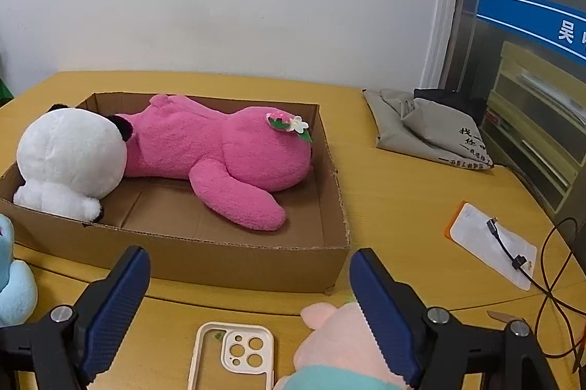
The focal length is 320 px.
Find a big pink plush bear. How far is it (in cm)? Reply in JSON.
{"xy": [237, 157], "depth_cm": 42.2}
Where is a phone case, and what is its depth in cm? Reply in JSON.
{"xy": [234, 358], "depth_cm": 25.5}
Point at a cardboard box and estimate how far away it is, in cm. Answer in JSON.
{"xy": [194, 244], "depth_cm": 28.3}
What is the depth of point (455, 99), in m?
0.750
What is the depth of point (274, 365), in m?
0.250
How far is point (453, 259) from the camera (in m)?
0.363
